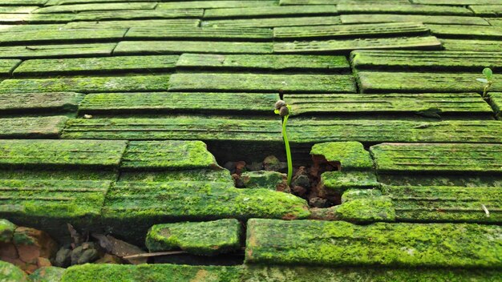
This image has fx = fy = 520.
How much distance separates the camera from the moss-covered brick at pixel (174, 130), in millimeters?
Depth: 463 millimeters.

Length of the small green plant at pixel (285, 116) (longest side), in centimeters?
I make the small green plant at pixel (285, 116) about 7.1 centimeters.

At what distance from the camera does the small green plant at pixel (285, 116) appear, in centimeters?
Depth: 44.4 centimeters.

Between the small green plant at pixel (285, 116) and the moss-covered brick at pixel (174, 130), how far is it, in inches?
They're about 3.9 inches apart.

